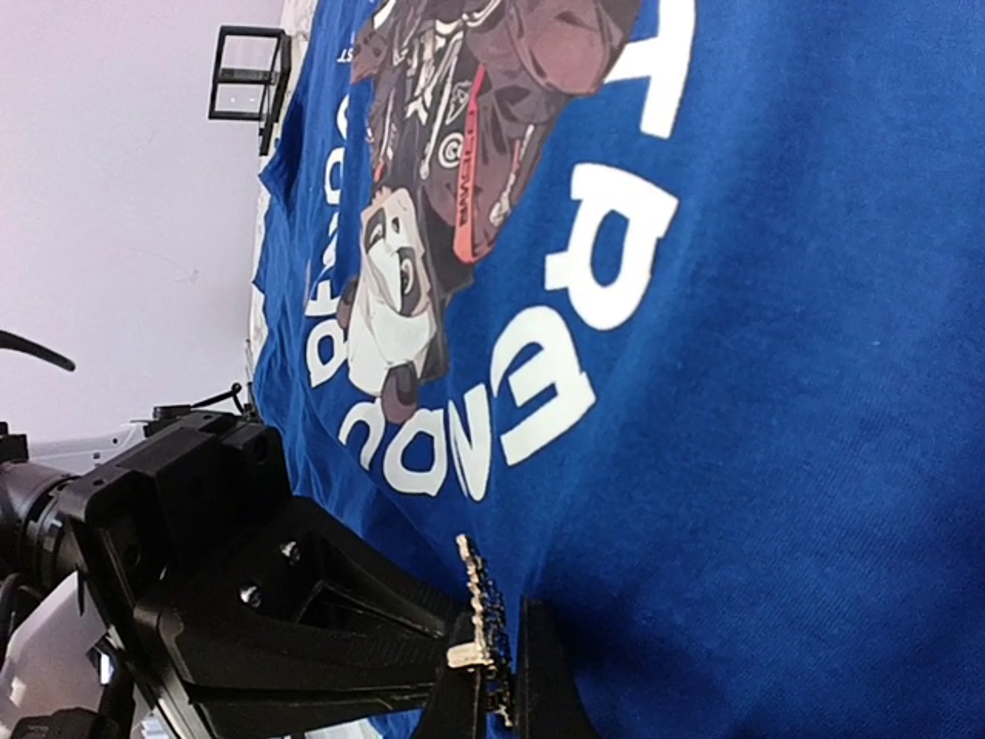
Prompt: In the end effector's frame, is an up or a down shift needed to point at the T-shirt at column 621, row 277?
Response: Up

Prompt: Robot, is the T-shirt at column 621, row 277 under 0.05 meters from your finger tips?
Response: No

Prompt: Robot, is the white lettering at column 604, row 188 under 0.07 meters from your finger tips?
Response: No

